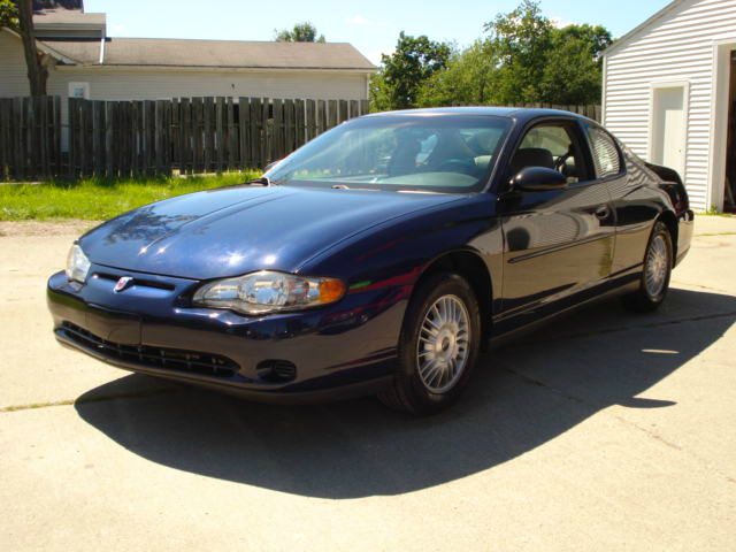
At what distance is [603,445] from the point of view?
3799 mm

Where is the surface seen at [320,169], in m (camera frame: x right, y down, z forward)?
(-0.30, -0.67, 5.22)

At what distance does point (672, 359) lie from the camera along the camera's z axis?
5.27 meters

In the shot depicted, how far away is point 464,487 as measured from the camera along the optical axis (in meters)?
3.36

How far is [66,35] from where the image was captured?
1271 inches

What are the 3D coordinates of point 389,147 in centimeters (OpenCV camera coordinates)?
(13, -79, 509)

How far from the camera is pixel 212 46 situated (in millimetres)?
32406

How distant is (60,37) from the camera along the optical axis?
3231 centimetres

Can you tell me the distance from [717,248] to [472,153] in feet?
21.4

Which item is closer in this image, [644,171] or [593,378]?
[593,378]

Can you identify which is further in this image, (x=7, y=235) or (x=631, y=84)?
(x=631, y=84)

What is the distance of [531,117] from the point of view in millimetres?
5078

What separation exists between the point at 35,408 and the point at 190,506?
1491 mm

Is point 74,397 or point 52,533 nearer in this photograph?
point 52,533

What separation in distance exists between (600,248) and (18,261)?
5.92 meters

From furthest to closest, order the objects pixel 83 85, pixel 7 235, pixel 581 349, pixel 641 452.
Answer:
pixel 83 85 > pixel 7 235 > pixel 581 349 > pixel 641 452

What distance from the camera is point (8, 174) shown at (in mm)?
16234

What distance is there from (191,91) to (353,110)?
1265 centimetres

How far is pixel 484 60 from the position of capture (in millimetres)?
54125

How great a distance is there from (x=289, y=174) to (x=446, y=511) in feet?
8.98

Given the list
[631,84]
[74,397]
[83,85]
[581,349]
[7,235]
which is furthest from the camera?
[83,85]

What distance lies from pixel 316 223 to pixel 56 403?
1710 millimetres

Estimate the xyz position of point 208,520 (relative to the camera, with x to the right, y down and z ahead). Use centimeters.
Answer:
(-59, 90, 304)
